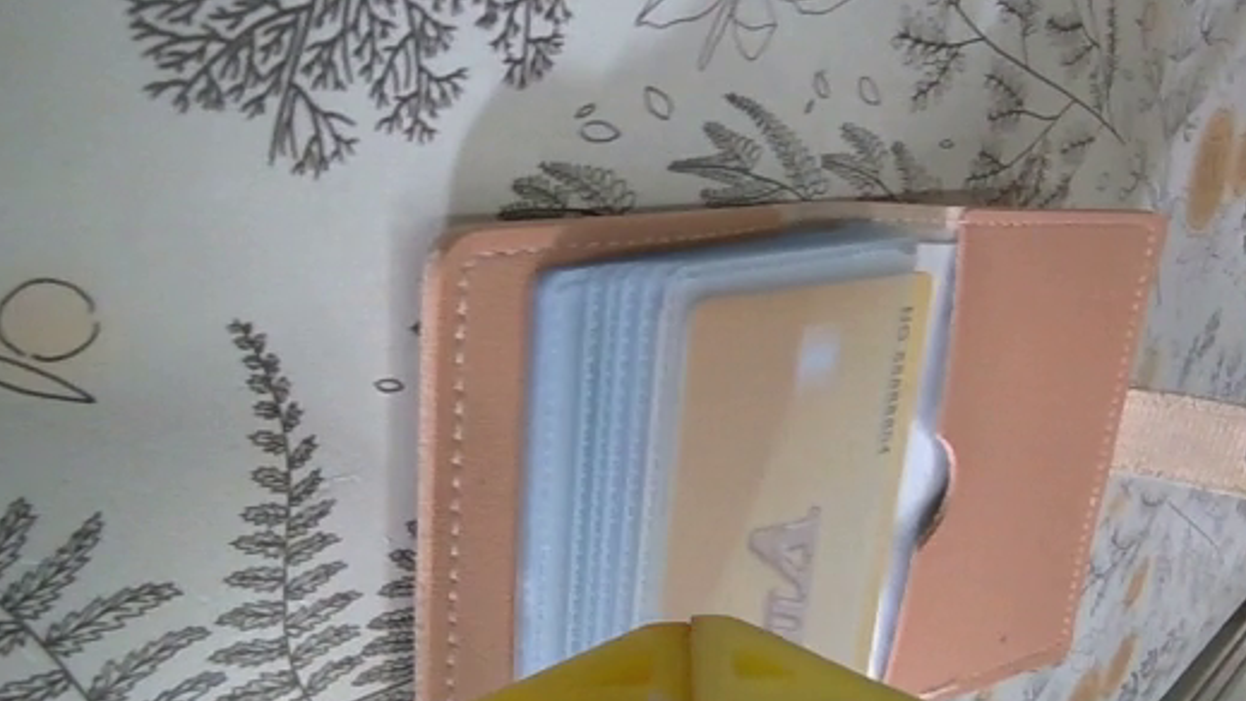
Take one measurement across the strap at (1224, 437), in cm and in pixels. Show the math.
Physical size ≈ 2.0 cm
Edge pixels: (1214, 490), (1231, 405)
Size in the image = sqrt((1231 - 1214)^2 + (490 - 405)^2) = 87 px
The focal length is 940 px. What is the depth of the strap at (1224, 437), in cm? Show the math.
Distance = focal length * physical size / size in the image = 940 * 2.0 / 87 = 21.6 cm
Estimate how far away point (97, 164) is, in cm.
7.8
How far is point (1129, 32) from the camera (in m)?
0.22
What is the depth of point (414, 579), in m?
0.11
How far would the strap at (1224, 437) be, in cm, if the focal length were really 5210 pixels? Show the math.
Distance = focal length * physical size / size in the image = 5210 * 2.0 / 87 = 119.8 cm
